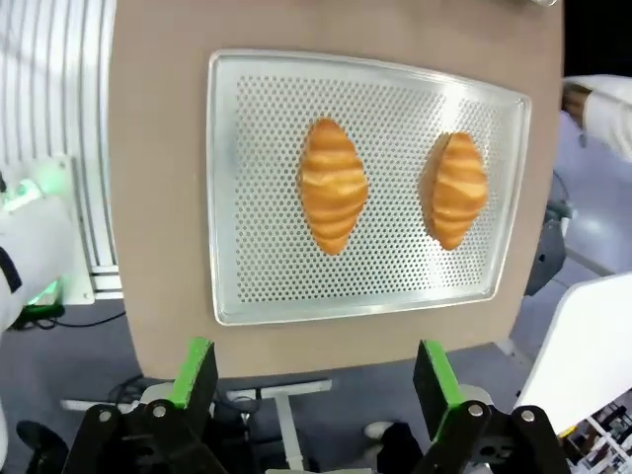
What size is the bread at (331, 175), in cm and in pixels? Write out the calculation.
True span ≈ 14.1 cm
Opposite edges: (322, 118), (344, 248)
Span in pixels = sqrt((344 - 322)^2 + (248 - 118)^2) = 132 px
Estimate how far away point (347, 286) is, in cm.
44.5
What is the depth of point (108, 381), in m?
1.44
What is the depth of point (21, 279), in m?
0.32
